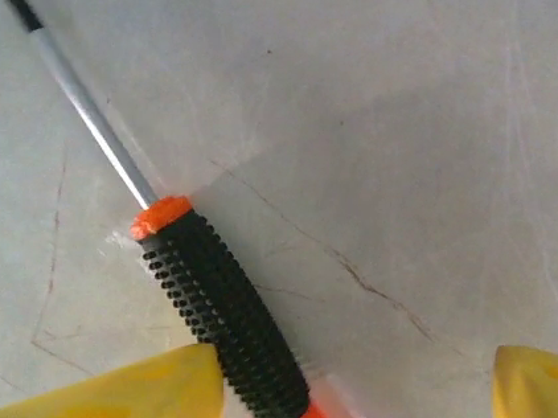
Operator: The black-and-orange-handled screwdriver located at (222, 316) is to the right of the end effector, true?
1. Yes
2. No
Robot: 2.
